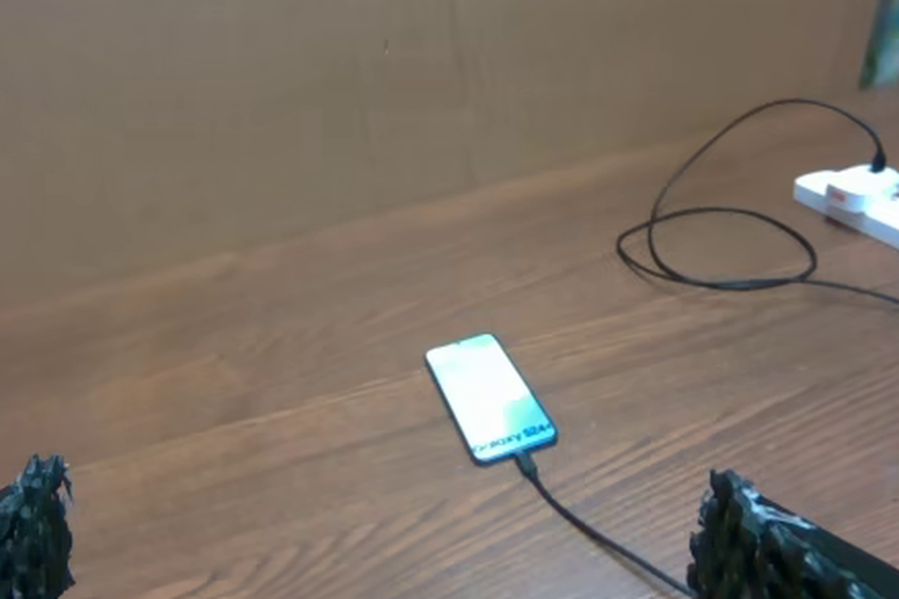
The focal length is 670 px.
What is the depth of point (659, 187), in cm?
91.2
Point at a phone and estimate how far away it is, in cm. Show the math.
Pixel: (499, 417)
Edges: (452, 416), (522, 382)
Apparent size = sqrt((522 - 452)^2 + (416 - 382)^2) = 78 px
Real size ≈ 7.4 cm
Distance = focal length * real size / apparent size = 670 * 7.4 / 78 = 63.6 cm
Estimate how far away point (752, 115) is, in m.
1.068
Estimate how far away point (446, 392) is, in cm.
62.7
